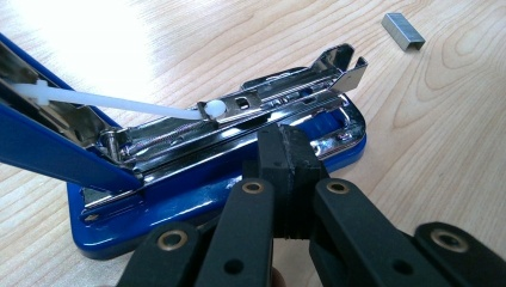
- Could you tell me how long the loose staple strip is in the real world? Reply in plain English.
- Estimated 1.4 inches.
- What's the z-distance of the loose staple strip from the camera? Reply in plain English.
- Estimated at 7.2 inches.
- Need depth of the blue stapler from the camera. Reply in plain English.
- The depth is 4.0 inches.
